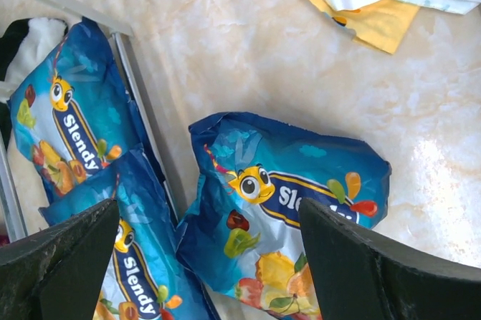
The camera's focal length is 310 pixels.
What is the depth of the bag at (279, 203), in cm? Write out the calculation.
Actual size ~ 15.4 cm
Edges: (253, 307), (298, 128)
Size in pixels = sqrt((298 - 253)**2 + (307 - 128)**2) = 185 px
Depth = focal length * actual size / size in pixels = 310 * 15.4 / 185 = 25.8 cm
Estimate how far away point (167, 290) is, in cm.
30.1
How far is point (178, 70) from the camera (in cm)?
35.1
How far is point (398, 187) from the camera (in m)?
0.260
